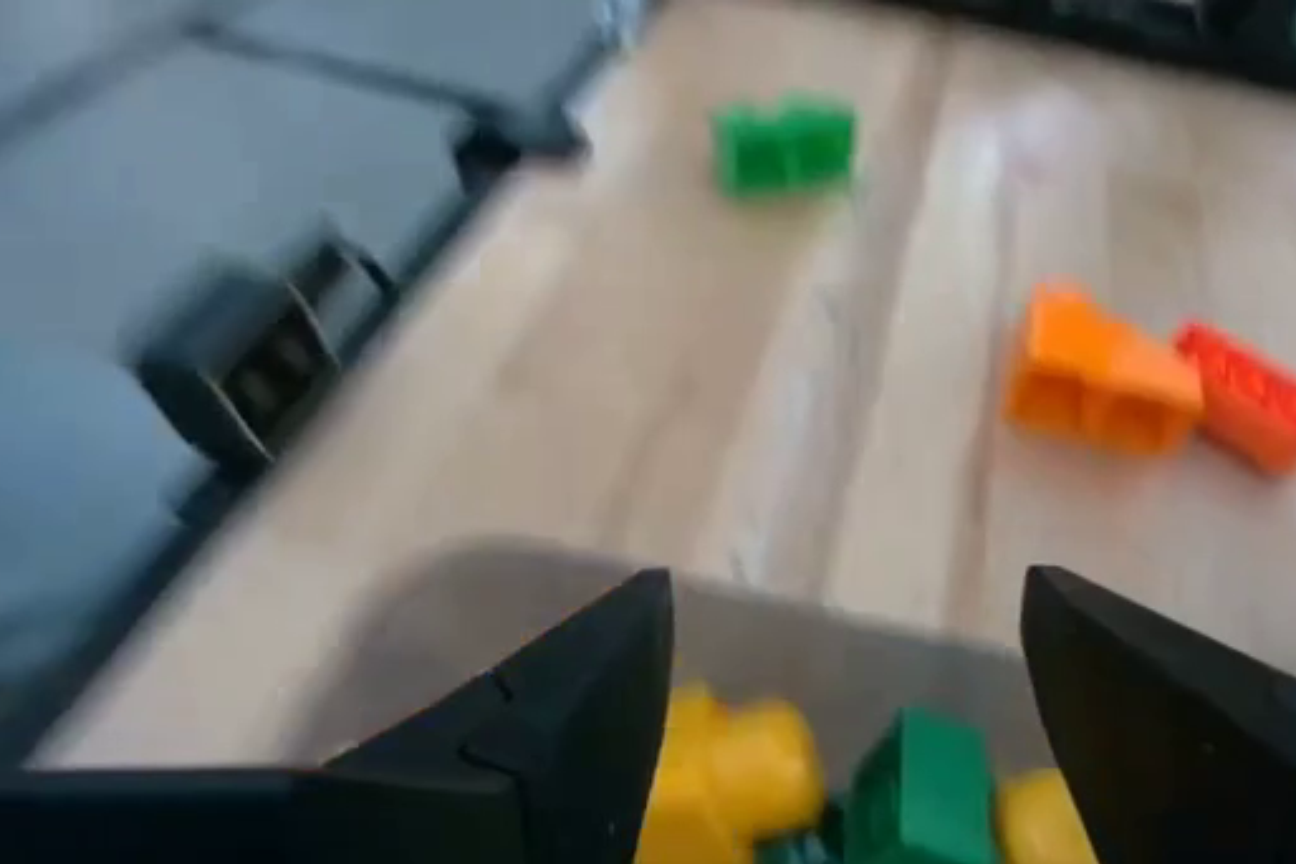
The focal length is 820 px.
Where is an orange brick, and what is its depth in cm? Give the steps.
Location: (1272, 413)
Edge pixels: (1217, 441), (1267, 362)
Size in pixels = sqrt((1267 - 1217)**2 + (441 - 362)**2) = 93 px
Real size ~ 3.7 cm
Depth = focal length * real size / size in pixels = 820 * 3.7 / 93 = 32.6 cm
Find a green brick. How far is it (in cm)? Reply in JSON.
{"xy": [923, 855], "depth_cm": 15.5}
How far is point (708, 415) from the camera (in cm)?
30.2
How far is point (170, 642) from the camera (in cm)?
23.0
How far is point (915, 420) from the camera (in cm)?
31.1
